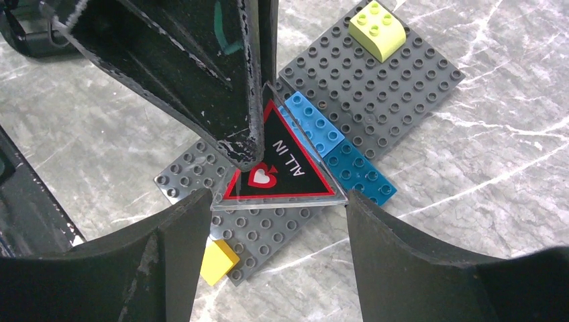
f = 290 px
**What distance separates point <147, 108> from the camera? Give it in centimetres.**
31.4

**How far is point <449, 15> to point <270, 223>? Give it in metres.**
0.287

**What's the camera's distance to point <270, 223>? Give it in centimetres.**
25.7

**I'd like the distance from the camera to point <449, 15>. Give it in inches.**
12.2

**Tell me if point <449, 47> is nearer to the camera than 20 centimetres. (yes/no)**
no

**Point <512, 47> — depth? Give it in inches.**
11.7

